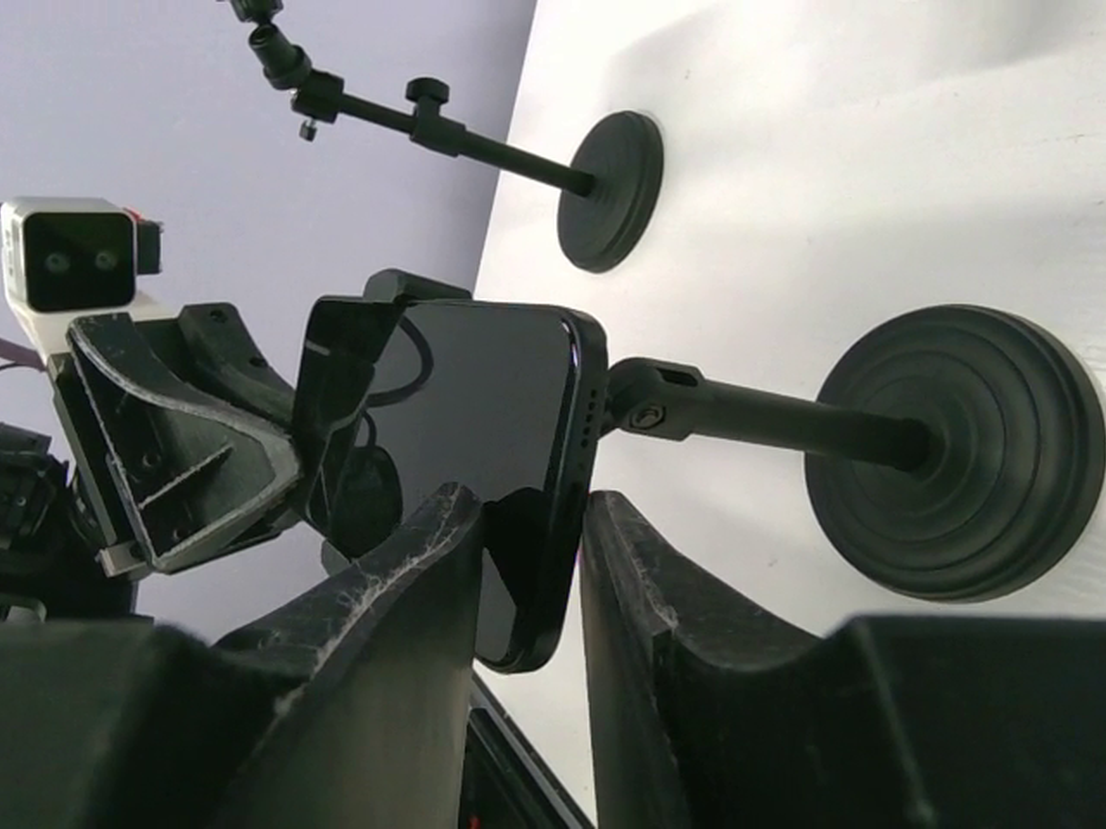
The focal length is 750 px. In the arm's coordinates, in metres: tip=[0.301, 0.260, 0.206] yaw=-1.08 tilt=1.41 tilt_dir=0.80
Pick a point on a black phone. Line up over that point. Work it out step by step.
Black phone: at (450, 392)
Spot straight below the gripper: (1059, 572)
Offset right in the image ≈ -0.015 m
Offset up in the image ≈ 0.026 m
Image right, in the arm's axes = (cos(yaw), sin(yaw)) = (cos(-1.08), sin(-1.08)) = (0.471, -0.882)
Image up, in the arm's axes = (-sin(yaw), cos(yaw)) = (0.882, 0.471)
Move = offset right × image right + offset up × image up = -0.015 × (0.471, -0.882) + 0.026 × (0.882, 0.471) = (0.016, 0.025) m
Target = tip + move = (0.301, 0.260) + (0.016, 0.025) = (0.317, 0.285) m
Distance to move = √(0.016² + 0.025²) = 0.030 m
Lined up before the move (within 0.02 m)? 0.030 ≥ 0.02, so no
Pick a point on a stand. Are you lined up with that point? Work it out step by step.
Stand: at (607, 185)
Spot straight below the gripper: (1059, 572)
Offset right in the image ≈ -0.220 m
Offset up in the image ≈ 0.286 m
Image right, in the arm's axes = (cos(yaw), sin(yaw)) = (cos(-1.08), sin(-1.08)) = (0.471, -0.882)
Image up, in the arm's axes = (-sin(yaw), cos(yaw)) = (0.882, 0.471)
Move = offset right × image right + offset up × image up = -0.220 × (0.471, -0.882) + 0.286 × (0.882, 0.471) = (0.149, 0.329) m
Target = tip + move = (0.301, 0.260) + (0.149, 0.329) = (0.450, 0.589) m
Distance to move = √(0.149² + 0.329²) = 0.361 m
Lined up (within 0.02 m)? 0.361 ≥ 0.02, so no
